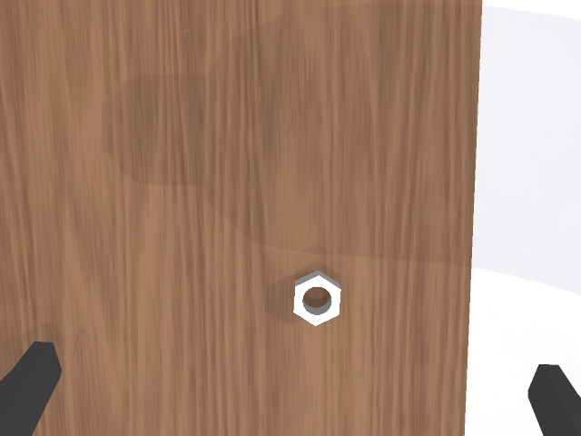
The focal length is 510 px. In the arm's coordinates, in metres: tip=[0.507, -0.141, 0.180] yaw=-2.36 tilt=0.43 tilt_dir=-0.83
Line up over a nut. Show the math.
Nut: at (321, 311)
Going straight down, the gripper lands at: (292, 252)
Error right in the picture ≈ 0.014 m
Error up in the picture ≈ -0.024 m
Picture right, in the arm's axes = (cos(yaw), sin(yaw)) = (cos(-2.36), sin(-2.36)) = (-0.710, -0.704)
Picture up, in the arm's axes = (-sin(yaw), cos(yaw)) = (0.704, -0.710)
Move = error right · picture right + error up · picture up = 0.014 · (-0.710, -0.704) + (-0.024) · (0.704, -0.710) = (-0.027, 0.007) m
New position = tip + move = (0.507, -0.141) + (-0.027, 0.007) = (0.480, -0.134) m
Length of the move = √((-0.027)² + 0.007²) = 0.028 m
Already lined up (within 0.02 m)? 0.028 ≥ 0.02, so no
